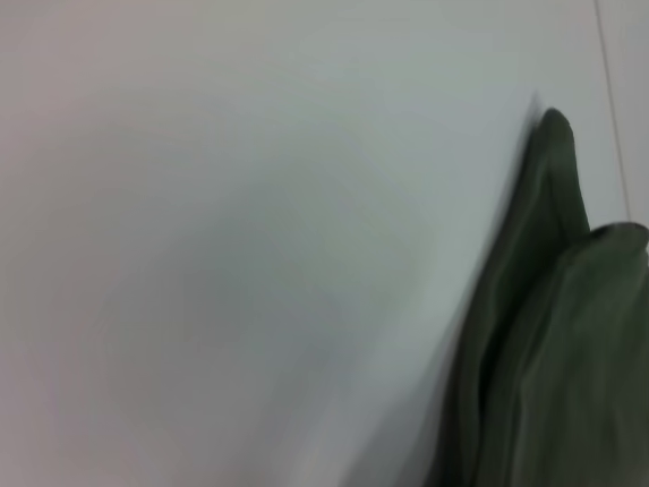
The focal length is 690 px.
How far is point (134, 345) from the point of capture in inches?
4.63

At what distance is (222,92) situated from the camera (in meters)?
0.135

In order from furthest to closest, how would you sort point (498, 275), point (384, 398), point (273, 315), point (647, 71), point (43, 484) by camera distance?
point (647, 71) → point (498, 275) → point (384, 398) → point (273, 315) → point (43, 484)

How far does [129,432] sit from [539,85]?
0.218 meters

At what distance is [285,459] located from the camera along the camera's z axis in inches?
5.86

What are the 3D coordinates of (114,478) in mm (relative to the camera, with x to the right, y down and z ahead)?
(-34, 39, 114)

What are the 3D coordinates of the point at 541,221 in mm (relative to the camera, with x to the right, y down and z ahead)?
(82, -8, 262)

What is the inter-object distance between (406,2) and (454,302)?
0.090 meters

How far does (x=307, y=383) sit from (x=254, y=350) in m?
0.020

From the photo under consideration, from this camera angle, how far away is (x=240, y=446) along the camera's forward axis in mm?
138

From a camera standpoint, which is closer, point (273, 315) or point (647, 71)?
point (273, 315)

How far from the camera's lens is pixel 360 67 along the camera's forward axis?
0.173 m

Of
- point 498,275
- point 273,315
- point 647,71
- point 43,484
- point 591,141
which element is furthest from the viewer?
point 647,71

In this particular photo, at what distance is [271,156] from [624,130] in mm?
293

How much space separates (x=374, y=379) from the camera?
17.7 cm

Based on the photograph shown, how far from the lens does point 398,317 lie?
18.7 cm

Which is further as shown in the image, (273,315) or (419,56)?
(419,56)

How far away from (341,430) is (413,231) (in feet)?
0.197

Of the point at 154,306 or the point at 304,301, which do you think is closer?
the point at 154,306

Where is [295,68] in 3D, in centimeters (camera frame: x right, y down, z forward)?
(-0.6, -3.8, 15.2)

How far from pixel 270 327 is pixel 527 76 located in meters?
0.169

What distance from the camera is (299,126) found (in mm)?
153

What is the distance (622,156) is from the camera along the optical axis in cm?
37.5
